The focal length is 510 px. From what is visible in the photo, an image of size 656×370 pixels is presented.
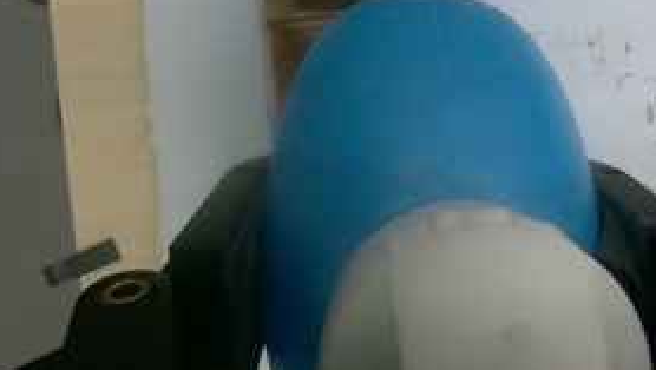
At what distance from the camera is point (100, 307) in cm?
7.1

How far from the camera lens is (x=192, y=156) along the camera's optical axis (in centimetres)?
44.5

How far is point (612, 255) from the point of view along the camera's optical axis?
0.082 m

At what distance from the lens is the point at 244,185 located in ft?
0.320

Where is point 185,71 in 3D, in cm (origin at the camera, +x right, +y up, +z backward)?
(-11.9, 9.6, -43.9)

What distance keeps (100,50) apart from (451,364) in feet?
1.544

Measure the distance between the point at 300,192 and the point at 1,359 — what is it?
54.85 inches

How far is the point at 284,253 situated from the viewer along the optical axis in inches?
3.32

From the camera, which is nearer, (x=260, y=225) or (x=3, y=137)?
(x=260, y=225)

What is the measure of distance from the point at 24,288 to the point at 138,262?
34.76 inches

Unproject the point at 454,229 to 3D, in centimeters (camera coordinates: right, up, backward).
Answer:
(1.6, -0.6, -6.3)

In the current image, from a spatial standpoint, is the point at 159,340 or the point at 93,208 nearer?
the point at 159,340

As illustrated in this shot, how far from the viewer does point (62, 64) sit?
0.459m

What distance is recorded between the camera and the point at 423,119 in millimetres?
78

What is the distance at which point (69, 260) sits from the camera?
481 millimetres

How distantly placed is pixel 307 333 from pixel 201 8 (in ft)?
1.326

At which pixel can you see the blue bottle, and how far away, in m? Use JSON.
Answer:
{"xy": [425, 166], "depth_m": 0.075}

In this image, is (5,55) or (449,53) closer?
(449,53)
